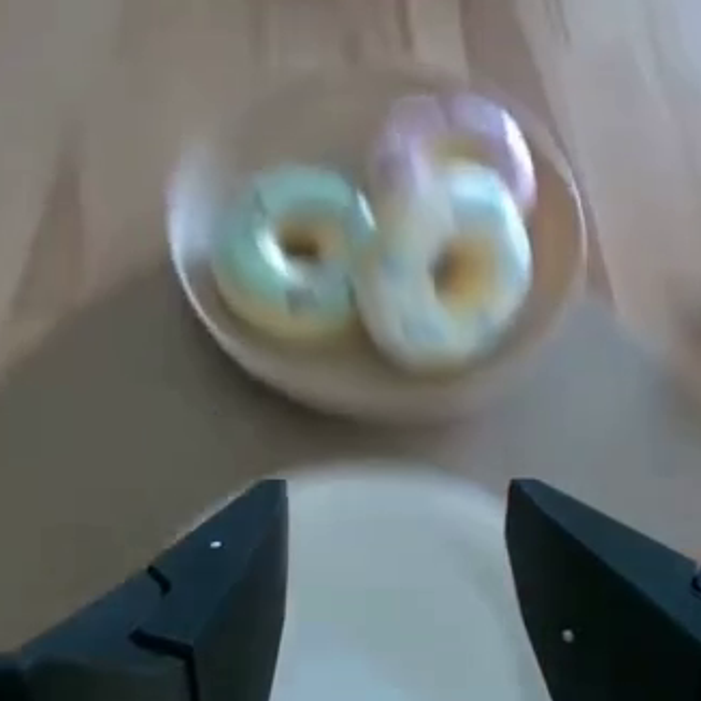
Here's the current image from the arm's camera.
When the tiny yellow donut at pixel [444, 284] is moved to the tiny green donut at pixel [295, 235], does it go right or left in the photo?

Left

To end up at the tiny green donut at pixel [295, 235], should the small pink donut at pixel [448, 127] be nudged left or right?

Left

Picture-wise, is the tiny yellow donut at pixel [444, 284] up or down from the small pink donut at pixel [448, 127]?

Down

In the direction the gripper is pointing, would moving 0.1 metres leave the fingertips short of the tiny green donut at pixel [295, 235]?

Yes

Which way, up or down in the image, would the tiny green donut at pixel [295, 235] have to slide to end up at the small pink donut at pixel [448, 127]?

Up

